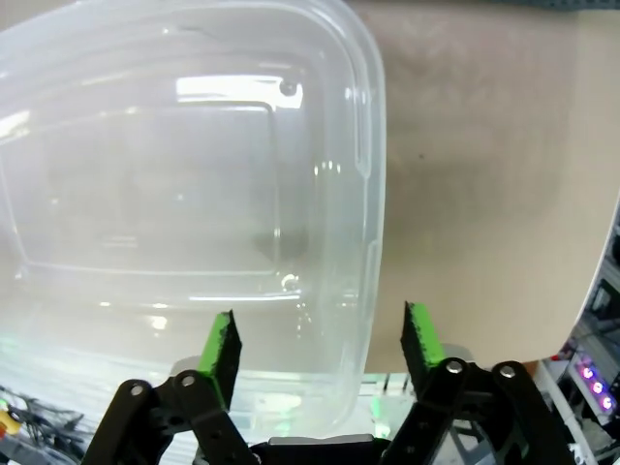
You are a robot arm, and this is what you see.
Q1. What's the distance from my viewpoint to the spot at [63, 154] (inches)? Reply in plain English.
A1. Its depth is about 7.9in.

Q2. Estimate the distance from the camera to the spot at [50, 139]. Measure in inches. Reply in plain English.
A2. 7.7in, roughly.

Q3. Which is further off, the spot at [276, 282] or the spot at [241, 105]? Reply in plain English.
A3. It's the spot at [276, 282].

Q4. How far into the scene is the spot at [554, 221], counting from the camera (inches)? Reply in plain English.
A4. Approximately 8.4in.

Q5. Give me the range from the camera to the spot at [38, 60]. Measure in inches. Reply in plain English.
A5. It's 6.7in away.

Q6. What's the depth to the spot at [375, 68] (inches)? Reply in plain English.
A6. It's 7.1in away.

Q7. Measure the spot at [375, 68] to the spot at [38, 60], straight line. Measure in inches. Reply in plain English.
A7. That's roughly 9.1in.

